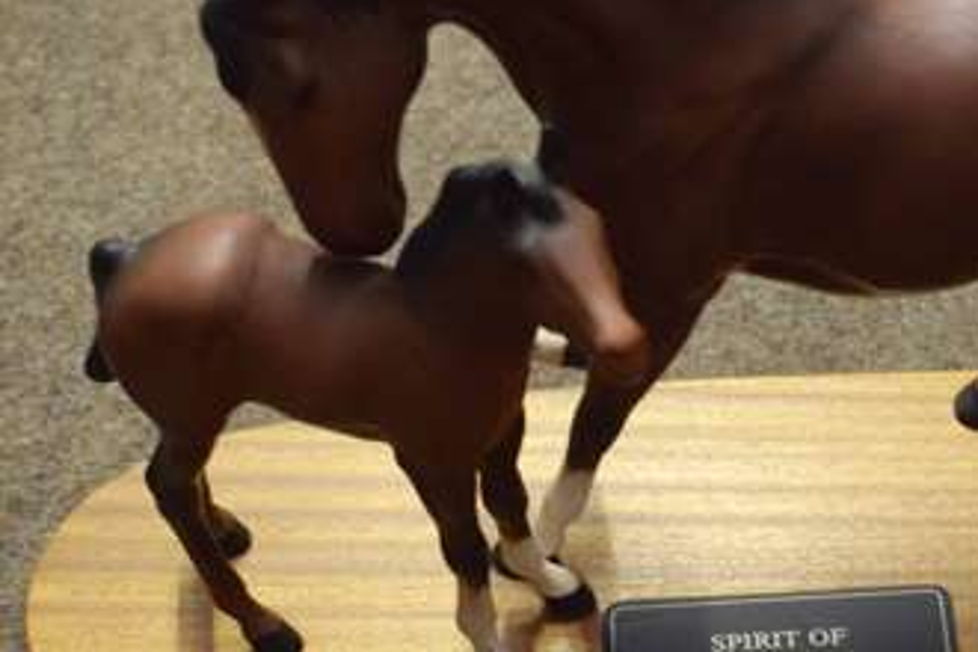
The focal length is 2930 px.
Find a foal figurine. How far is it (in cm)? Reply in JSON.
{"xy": [366, 371], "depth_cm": 55.1}
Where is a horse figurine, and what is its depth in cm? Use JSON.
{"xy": [875, 96], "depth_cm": 55.6}
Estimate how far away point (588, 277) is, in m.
0.515
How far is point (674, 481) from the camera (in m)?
0.670
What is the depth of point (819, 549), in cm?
65.5
